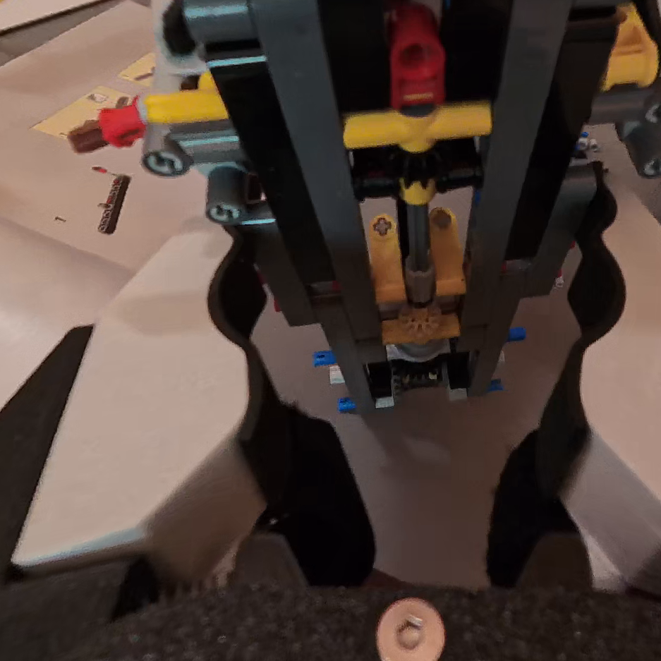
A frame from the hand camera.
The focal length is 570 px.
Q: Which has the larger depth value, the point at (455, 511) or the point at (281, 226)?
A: point at (455, 511)
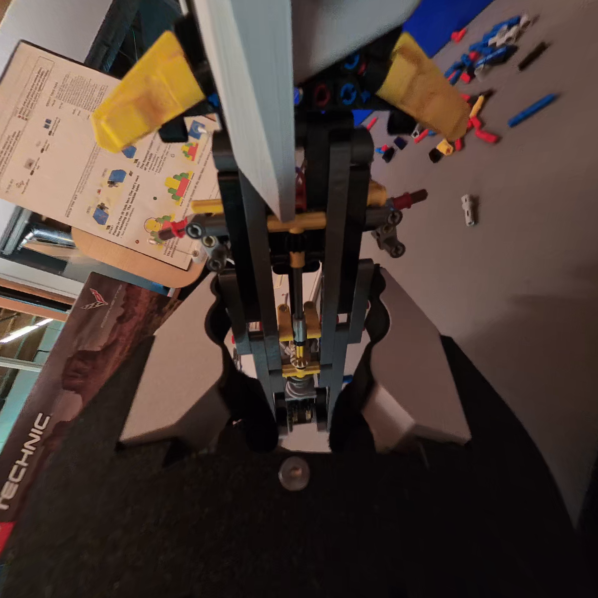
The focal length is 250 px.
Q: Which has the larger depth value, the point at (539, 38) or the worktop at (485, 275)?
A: point at (539, 38)
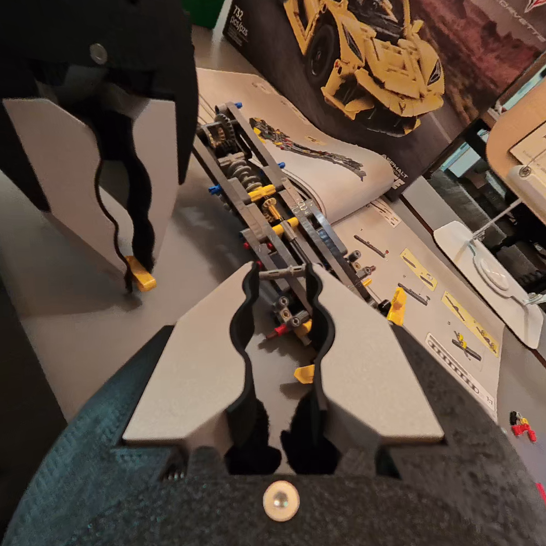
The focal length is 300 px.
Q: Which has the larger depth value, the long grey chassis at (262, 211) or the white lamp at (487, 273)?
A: white lamp
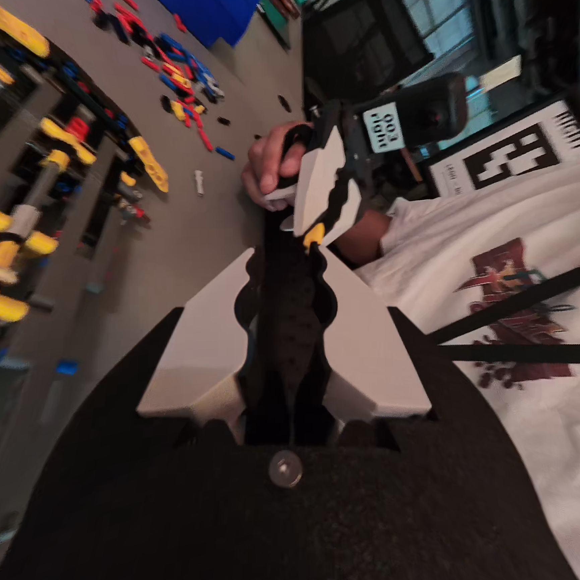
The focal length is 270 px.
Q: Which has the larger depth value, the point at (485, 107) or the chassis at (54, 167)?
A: point at (485, 107)
